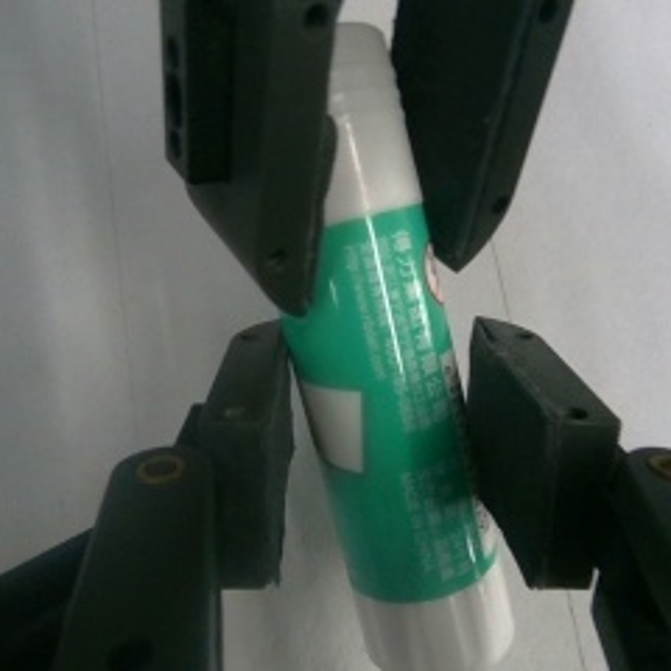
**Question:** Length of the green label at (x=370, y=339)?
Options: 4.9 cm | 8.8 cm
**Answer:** 4.9 cm

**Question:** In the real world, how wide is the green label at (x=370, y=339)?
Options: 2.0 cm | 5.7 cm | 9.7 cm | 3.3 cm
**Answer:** 2.0 cm

